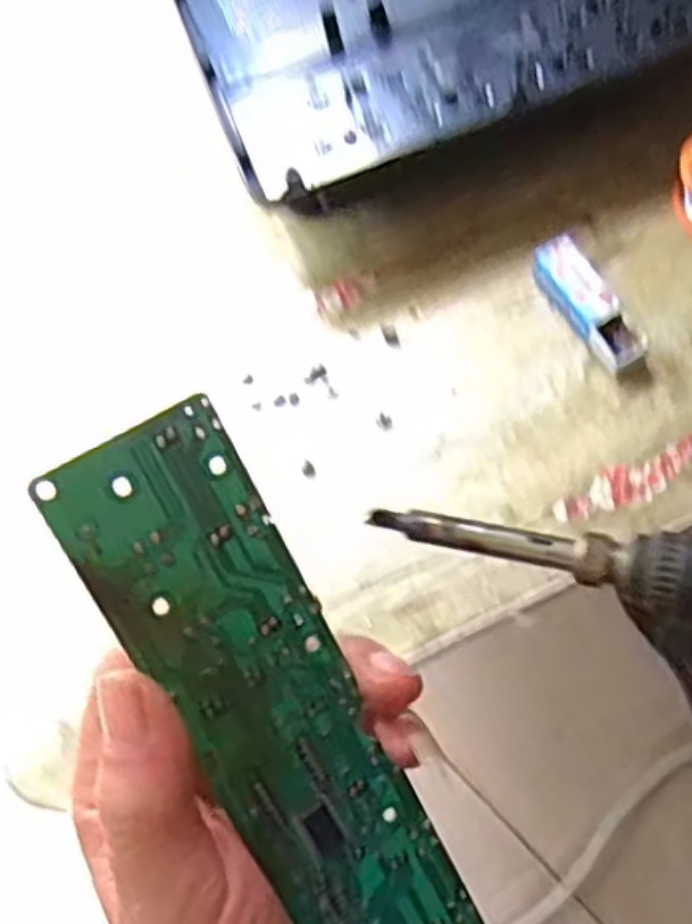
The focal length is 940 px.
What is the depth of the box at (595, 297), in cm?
47.1
